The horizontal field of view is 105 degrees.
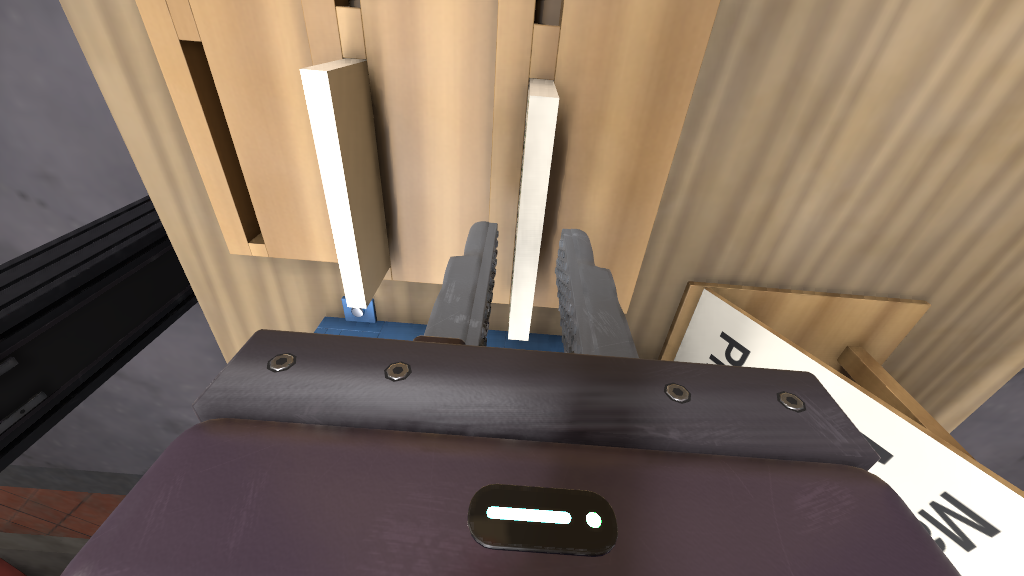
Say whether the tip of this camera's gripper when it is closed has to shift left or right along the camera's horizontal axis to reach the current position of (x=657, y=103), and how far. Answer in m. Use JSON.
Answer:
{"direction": "right", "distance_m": 0.057}

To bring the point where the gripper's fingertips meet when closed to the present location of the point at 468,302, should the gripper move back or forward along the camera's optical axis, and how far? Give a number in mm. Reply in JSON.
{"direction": "back", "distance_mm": 52}

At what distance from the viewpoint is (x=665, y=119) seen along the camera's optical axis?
176 mm

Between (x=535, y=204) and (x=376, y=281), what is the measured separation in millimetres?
110

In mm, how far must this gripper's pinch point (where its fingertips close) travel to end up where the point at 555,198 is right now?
48

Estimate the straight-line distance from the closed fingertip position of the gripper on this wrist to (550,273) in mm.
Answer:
63

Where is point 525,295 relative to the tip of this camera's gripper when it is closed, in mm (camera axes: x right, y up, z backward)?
(0, -20, -19)

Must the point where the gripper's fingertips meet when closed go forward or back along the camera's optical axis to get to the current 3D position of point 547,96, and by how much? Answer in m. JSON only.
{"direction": "back", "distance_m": 0.027}

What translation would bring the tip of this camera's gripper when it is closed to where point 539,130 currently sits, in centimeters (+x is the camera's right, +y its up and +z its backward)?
(0.3, 3.9, 2.2)

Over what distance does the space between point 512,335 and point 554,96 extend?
10.8 centimetres

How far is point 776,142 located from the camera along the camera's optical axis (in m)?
0.229

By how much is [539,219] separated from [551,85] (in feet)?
0.175

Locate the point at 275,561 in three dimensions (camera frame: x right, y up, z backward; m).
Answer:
(-0.027, -0.031, -0.045)

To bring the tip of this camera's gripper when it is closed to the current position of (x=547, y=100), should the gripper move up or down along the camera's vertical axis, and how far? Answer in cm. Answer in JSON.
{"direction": "up", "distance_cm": 4.7}

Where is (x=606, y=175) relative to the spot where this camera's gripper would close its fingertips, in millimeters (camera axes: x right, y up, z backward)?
(39, 37, -29)

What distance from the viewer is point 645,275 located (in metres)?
0.283

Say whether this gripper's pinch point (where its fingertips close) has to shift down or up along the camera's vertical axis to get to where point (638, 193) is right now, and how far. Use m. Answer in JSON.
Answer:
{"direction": "up", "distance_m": 0.030}

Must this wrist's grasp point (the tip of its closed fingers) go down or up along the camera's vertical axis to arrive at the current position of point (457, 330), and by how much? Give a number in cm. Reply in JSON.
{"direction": "down", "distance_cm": 2.7}

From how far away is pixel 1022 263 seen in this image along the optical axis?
266 millimetres

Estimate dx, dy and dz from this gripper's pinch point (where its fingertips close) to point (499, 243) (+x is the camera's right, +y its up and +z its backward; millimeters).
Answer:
(-13, 7, -52)
